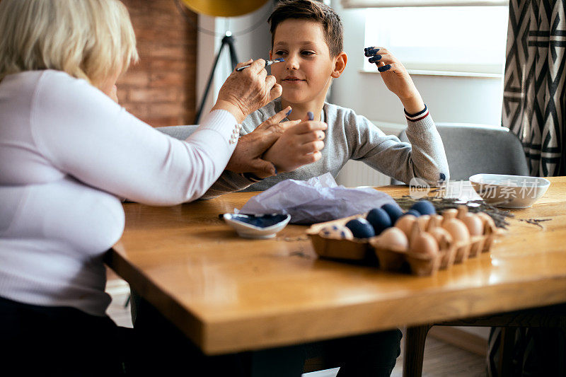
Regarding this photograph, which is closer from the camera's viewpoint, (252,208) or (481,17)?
(252,208)

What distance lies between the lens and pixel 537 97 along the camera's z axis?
217 cm

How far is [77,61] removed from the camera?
100cm

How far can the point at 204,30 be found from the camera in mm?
3650

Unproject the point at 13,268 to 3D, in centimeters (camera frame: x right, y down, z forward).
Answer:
(-41, 12, 94)

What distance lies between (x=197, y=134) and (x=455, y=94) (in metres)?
1.79

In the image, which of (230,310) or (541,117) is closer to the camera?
(230,310)

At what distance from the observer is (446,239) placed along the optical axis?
0.88m

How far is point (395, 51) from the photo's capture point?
3076 millimetres

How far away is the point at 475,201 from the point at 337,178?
1892 millimetres

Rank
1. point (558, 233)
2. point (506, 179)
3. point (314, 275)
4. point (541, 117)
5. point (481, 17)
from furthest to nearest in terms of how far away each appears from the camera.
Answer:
point (481, 17)
point (541, 117)
point (506, 179)
point (558, 233)
point (314, 275)

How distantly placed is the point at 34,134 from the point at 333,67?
1.13 m

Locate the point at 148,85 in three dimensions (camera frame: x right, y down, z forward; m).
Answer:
(-0.80, -0.61, 3.68)

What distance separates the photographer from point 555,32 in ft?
6.79

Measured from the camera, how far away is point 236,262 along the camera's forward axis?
924 millimetres

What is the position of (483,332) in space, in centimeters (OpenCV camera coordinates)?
(81, 59, 252)

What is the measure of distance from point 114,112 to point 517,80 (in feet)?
5.59

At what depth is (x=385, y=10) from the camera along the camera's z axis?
3078 millimetres

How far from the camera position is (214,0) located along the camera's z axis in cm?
284

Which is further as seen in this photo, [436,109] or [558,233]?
[436,109]

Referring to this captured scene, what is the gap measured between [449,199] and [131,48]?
0.77 meters

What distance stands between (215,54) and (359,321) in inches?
120

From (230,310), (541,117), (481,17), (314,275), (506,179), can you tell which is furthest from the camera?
(481,17)
